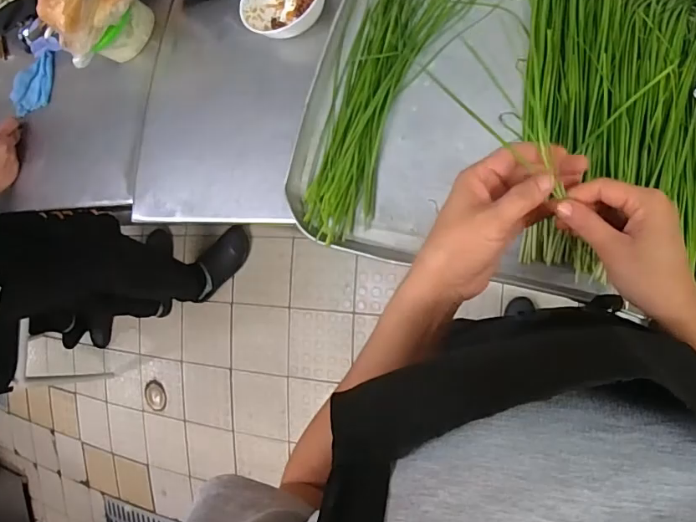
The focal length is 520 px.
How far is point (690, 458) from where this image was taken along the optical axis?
0.570 feet

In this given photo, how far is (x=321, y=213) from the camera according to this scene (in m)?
0.55

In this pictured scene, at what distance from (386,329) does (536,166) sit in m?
0.16

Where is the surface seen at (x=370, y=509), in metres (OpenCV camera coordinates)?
(0.005, 0.101, 0.195)

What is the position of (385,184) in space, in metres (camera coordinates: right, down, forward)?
(0.039, -0.080, 0.544)

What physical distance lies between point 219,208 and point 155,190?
11.9 centimetres

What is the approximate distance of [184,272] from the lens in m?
1.66

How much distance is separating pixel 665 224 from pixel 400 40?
1.212 feet

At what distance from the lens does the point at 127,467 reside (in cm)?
183.2

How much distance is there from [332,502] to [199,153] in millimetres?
528

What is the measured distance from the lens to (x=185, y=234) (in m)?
1.70

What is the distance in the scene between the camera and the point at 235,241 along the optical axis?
5.249ft

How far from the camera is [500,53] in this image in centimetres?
51.0

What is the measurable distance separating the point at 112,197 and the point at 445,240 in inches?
21.89

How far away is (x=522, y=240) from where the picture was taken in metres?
0.49

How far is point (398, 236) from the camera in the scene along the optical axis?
536 mm

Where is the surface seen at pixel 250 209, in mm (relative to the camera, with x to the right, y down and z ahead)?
(-118, -61, 605)

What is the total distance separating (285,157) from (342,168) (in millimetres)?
85
